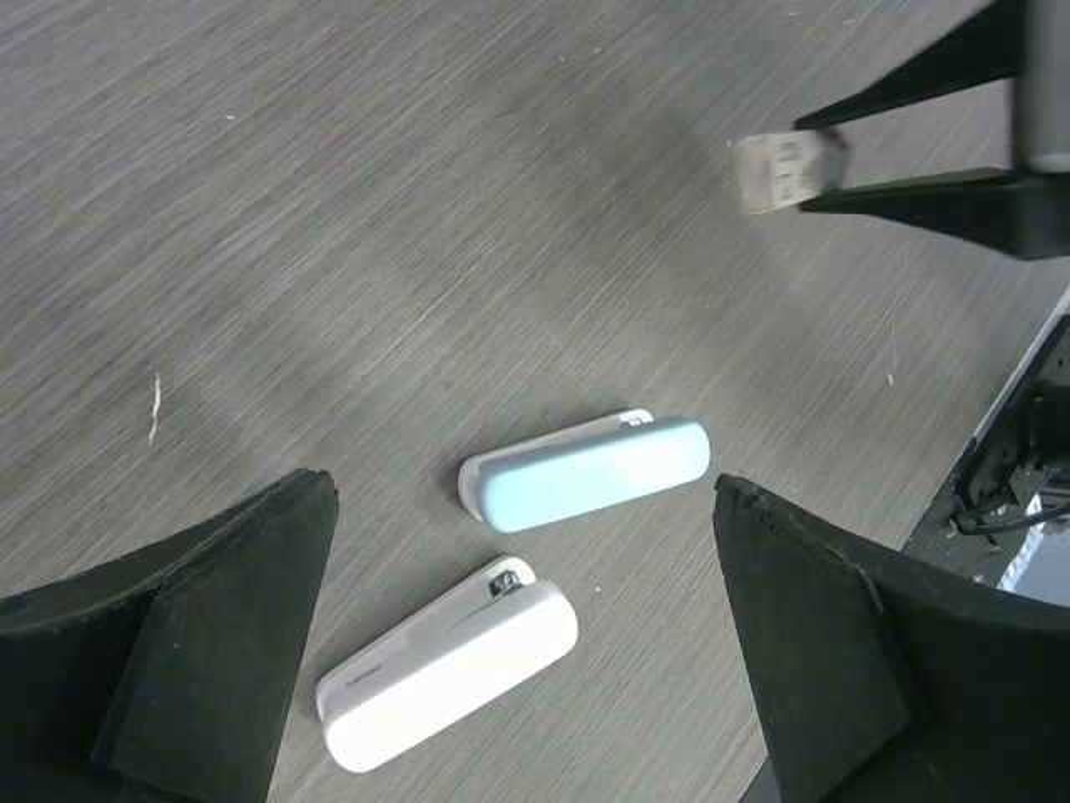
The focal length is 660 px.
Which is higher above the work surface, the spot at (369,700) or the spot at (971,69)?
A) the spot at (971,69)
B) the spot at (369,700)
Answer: A
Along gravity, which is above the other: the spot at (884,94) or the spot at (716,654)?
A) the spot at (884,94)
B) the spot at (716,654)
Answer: A
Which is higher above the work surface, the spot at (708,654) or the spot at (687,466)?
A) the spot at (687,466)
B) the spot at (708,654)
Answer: A
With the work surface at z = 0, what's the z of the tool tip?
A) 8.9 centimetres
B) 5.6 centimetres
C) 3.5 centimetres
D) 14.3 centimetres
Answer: D
